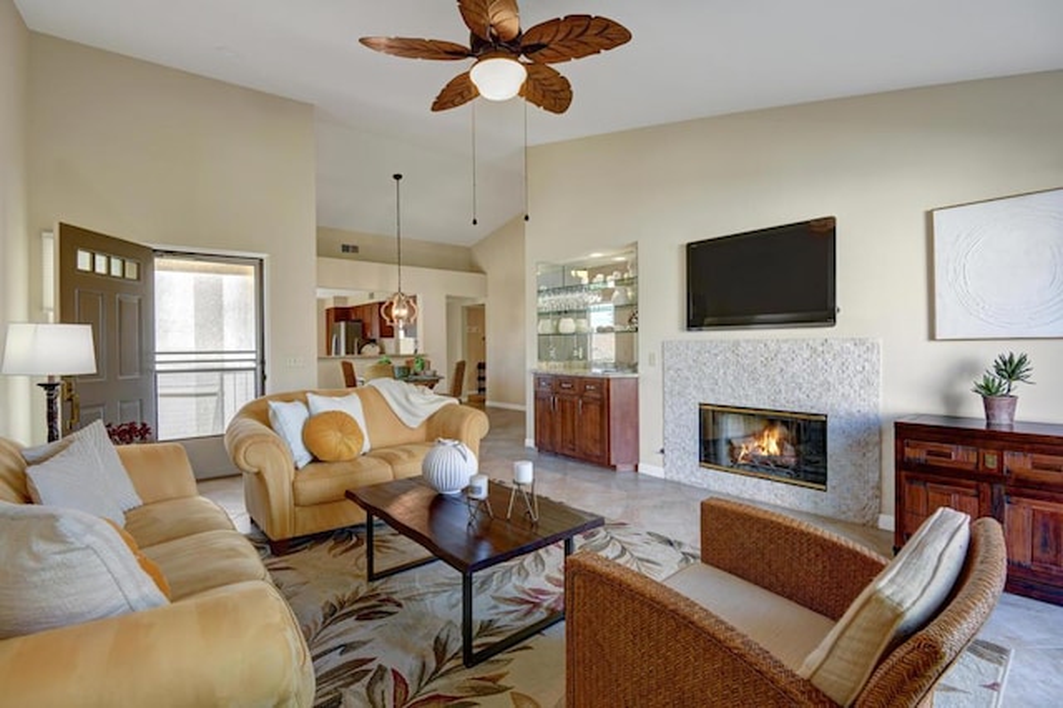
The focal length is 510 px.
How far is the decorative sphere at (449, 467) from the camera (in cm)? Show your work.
Edges: (421, 466), (478, 466)
Real size ≈ 29.4 cm
Apparent size = 478 - 421 = 57 px
Depth = focal length · real size / apparent size = 510 · 29.4 / 57 = 263.1 cm
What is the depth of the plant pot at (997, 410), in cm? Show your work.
Edges: (982, 400), (1017, 400)
Real size ≈ 18.8 cm
Apparent size = 1017 - 982 = 35 px
Depth = focal length · real size / apparent size = 510 · 18.8 / 35 = 273.9 cm
